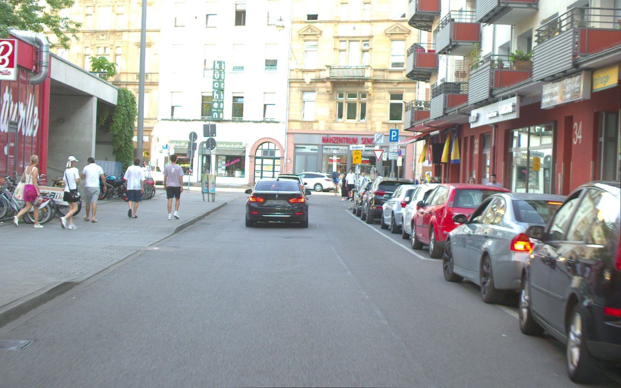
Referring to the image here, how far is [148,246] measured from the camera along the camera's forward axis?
2188cm

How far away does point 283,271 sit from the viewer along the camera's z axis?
1713 centimetres

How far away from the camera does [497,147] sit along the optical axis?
43056mm

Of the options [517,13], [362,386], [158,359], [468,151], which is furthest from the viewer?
[468,151]

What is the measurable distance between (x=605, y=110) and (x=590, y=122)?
1517mm

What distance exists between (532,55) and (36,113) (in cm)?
1528

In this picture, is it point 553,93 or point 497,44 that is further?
point 497,44

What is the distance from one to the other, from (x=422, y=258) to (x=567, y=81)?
7.56 meters

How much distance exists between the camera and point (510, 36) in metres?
40.0

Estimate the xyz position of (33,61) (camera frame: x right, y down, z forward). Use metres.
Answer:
(-8.13, -3.78, 32.80)

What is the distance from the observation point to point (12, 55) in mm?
27326

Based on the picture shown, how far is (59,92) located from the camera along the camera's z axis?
119ft

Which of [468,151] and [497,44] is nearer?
[497,44]

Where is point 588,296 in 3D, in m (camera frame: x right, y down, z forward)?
(2.06, 0.77, 8.14)

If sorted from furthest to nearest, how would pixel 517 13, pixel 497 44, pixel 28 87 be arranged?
1. pixel 497 44
2. pixel 517 13
3. pixel 28 87

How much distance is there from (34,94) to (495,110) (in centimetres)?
1453

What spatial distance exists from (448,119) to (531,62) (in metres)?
14.6

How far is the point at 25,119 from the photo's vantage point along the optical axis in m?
32.4

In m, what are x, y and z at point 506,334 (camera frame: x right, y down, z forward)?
(1.98, 1.43, 11.09)

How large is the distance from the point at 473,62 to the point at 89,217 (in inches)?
758

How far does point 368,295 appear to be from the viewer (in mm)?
14052

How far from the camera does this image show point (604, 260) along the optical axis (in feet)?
26.9

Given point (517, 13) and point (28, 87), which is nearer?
point (28, 87)
